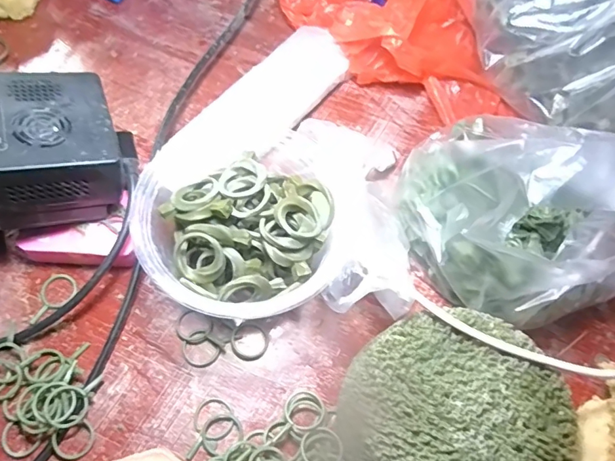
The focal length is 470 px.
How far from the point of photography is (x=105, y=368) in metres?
0.256

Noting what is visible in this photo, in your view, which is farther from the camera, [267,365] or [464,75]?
[464,75]

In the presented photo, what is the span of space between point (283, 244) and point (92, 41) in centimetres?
25.8

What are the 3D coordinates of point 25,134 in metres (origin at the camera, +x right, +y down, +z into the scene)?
(-0.148, -0.050, 0.238)

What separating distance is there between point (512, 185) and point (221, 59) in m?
0.249

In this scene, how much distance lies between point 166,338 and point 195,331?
1.7cm

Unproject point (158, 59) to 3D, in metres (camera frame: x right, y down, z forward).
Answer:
(-0.120, -0.135, 0.374)

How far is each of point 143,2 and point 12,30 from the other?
0.358 feet

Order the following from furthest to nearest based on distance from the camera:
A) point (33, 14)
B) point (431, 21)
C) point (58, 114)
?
point (33, 14) → point (431, 21) → point (58, 114)

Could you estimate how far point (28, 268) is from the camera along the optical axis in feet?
0.920

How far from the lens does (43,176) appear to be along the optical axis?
0.767ft

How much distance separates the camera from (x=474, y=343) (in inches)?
9.39

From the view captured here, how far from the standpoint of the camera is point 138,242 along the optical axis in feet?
0.747

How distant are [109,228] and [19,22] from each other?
228mm

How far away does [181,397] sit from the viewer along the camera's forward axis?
25.4 cm

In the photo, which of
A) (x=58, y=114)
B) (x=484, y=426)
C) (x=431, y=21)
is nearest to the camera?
(x=484, y=426)

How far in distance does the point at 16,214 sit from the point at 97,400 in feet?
0.367

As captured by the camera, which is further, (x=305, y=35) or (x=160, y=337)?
(x=305, y=35)

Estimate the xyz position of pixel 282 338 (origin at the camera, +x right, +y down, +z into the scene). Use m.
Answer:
(-0.016, 0.065, 0.276)

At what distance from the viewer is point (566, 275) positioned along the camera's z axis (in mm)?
251

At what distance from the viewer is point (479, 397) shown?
0.222 metres

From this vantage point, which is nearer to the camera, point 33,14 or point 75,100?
point 75,100

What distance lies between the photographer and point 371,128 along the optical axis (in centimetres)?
35.7
